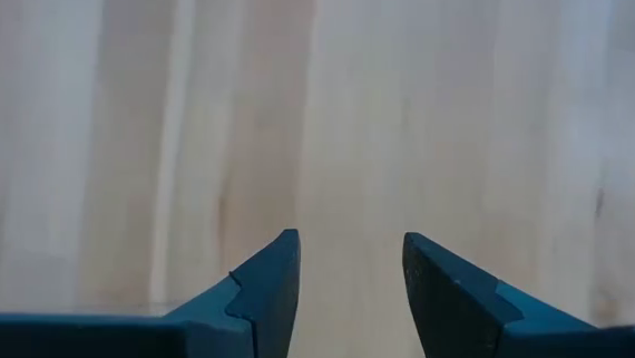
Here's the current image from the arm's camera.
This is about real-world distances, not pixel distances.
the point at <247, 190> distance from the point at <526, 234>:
0.210 metres
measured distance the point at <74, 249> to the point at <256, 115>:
0.148 metres
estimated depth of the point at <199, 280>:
0.241 metres
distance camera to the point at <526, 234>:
0.270 metres
